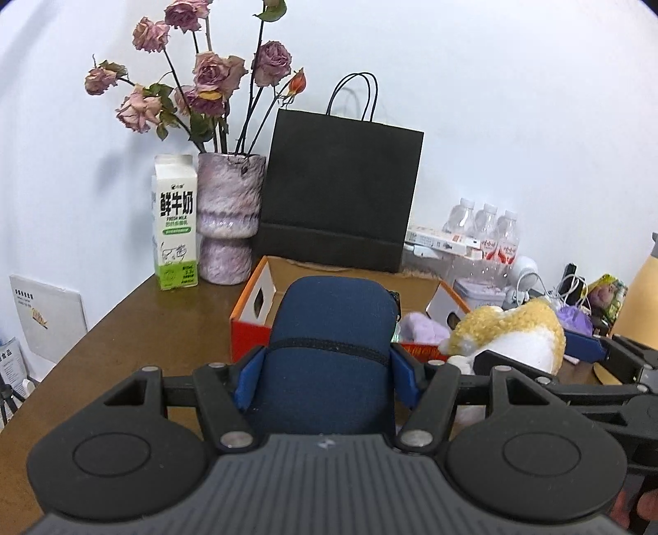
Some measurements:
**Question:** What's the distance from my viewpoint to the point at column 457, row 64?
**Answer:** It's about 50.6 centimeters away.

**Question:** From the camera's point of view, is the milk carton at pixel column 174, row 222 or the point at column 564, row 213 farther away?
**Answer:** That would be the point at column 564, row 213.

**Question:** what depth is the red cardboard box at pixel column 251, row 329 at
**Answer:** Depth: 31.6 centimeters.

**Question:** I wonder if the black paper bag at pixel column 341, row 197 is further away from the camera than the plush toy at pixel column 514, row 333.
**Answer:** yes

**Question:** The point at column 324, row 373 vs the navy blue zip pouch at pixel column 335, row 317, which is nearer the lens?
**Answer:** The point at column 324, row 373 is nearer.

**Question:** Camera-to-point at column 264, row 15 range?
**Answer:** I'd say 27.8 centimeters.

